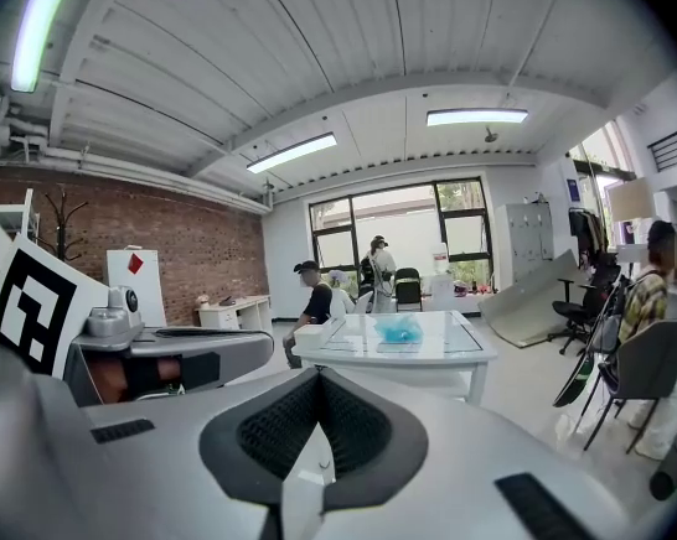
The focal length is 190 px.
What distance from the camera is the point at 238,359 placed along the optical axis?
0.383ft

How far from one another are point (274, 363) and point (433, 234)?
348.2 centimetres

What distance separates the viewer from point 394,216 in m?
3.64

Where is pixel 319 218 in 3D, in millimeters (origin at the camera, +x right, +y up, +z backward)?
(-415, 1139, -4055)

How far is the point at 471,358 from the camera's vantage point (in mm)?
522

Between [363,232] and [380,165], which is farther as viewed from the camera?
[363,232]

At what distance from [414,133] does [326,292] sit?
2543mm

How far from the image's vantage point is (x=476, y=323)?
264.5 centimetres

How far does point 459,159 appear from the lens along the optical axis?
110.48 inches

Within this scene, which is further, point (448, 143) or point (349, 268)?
point (349, 268)

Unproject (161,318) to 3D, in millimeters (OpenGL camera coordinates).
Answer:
(-1819, -493, -1426)

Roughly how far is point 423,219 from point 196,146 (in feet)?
12.77

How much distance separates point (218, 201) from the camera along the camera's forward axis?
284.8 cm

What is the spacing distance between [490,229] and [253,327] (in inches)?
185.45

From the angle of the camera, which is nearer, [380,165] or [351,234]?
[380,165]

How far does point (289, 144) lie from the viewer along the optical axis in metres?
2.29

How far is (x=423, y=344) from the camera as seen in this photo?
2.254ft

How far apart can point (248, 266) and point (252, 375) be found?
2.36 meters

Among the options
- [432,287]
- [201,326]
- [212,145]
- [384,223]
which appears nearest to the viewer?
[212,145]

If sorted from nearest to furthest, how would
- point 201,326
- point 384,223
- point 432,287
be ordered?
1. point 201,326
2. point 432,287
3. point 384,223

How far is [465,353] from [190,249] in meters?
3.29

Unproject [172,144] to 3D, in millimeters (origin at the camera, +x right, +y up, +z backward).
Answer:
(-1992, 1602, -1565)

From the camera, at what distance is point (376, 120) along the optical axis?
2.01m
